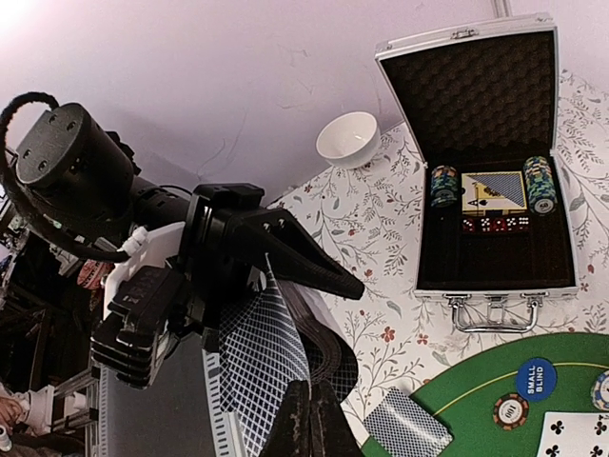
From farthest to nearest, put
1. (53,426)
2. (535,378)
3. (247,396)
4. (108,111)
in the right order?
1. (53,426)
2. (108,111)
3. (535,378)
4. (247,396)

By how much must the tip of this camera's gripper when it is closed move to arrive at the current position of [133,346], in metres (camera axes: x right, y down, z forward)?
(-0.060, -0.012, 0.001)

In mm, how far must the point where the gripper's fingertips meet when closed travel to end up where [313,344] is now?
43

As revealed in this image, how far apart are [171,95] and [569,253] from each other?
2.122 feet

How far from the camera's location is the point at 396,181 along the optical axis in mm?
522

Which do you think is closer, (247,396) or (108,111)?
(247,396)

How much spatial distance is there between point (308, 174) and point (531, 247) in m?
0.482

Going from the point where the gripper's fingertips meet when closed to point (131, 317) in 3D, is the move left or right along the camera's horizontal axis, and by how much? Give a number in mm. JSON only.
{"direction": "left", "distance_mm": 62}

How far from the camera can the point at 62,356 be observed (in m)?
2.318

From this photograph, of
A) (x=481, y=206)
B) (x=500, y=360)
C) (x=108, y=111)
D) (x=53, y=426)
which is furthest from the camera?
(x=53, y=426)

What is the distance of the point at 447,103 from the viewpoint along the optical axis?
0.366 m

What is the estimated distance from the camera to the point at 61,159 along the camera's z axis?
132mm

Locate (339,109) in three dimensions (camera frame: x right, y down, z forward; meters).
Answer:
(0.066, -0.233, 0.618)

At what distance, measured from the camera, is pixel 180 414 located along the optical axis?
0.466 metres

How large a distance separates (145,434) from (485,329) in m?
0.597

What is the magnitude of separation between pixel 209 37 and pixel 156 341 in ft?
1.694

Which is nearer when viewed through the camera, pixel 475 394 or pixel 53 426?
pixel 475 394

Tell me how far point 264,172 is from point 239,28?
12.01 inches

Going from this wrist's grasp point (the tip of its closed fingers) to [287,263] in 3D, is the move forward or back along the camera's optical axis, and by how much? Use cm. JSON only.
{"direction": "forward", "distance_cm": 6.8}

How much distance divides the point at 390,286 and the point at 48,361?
3492 mm

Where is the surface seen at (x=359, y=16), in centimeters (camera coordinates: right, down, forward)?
(9.5, -37.6, 49.4)

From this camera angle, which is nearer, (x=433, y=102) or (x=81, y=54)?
(x=433, y=102)

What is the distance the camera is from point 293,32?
1.613ft

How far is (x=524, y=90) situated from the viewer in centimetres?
30.5

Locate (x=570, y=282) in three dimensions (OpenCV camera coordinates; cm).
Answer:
(29.2, 6.1, 27.3)

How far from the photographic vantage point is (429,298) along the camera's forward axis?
383mm

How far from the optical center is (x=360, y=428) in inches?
13.17
